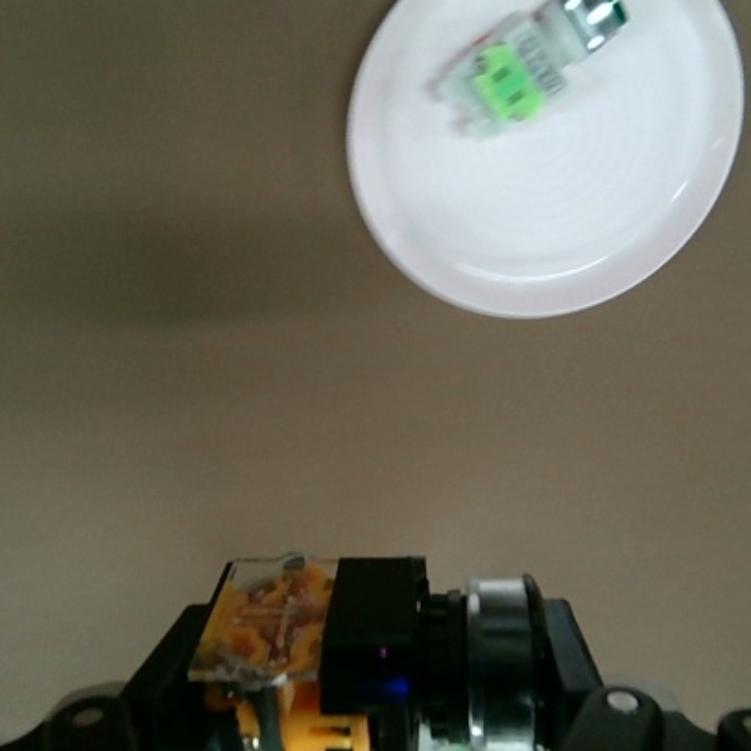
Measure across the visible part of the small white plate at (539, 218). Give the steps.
Real span ≈ 18.4 cm
Edges: (349, 119), (740, 119)
Span in pixels = 740 − 349 = 391 px
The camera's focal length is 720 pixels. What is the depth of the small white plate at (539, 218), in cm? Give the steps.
Distance = focal length × real span ÷ span in pixels = 720 × 18.4 ÷ 391 = 33.9 cm
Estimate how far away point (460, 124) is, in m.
0.343
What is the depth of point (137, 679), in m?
0.123
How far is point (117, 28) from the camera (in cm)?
31.6
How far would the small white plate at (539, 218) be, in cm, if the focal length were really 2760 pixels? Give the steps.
Distance = focal length × real span ÷ span in pixels = 2760 × 18.4 ÷ 391 = 129.9 cm
